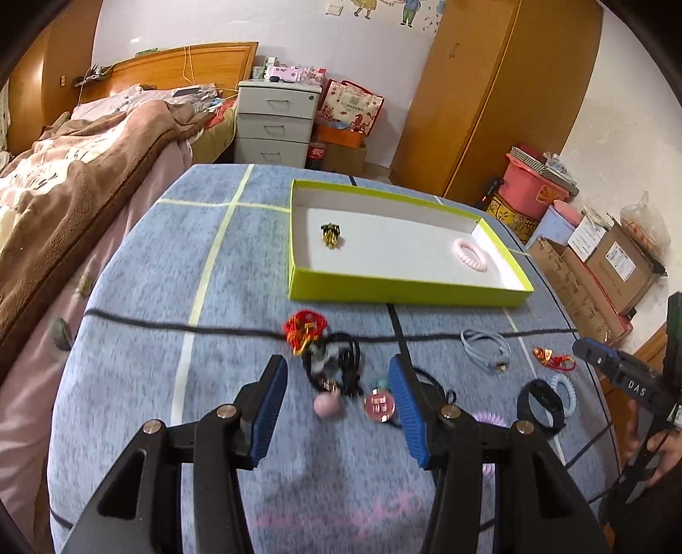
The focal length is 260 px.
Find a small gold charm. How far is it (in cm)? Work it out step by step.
Pixel: (330, 231)
Edge pixels: (330, 223), (330, 249)
Span in pixels = 249 - 223 = 26 px
Real span ~ 2.6 cm
Distance = focal length * real span / span in pixels = 260 * 2.6 / 26 = 26.0 cm
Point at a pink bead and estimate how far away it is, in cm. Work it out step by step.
Pixel: (327, 405)
Edge pixels: (313, 407), (339, 401)
Span in pixels = sqrt((339 - 313)**2 + (407 - 401)**2) = 27 px
Real span ~ 1.5 cm
Distance = focal length * real span / span in pixels = 260 * 1.5 / 27 = 14.4 cm
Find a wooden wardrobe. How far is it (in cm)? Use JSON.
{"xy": [458, 129], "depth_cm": 88.3}
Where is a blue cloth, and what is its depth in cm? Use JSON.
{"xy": [342, 485], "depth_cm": 11.9}
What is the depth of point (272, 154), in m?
1.18
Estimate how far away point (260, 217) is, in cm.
26.4
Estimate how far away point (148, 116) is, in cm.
49.4
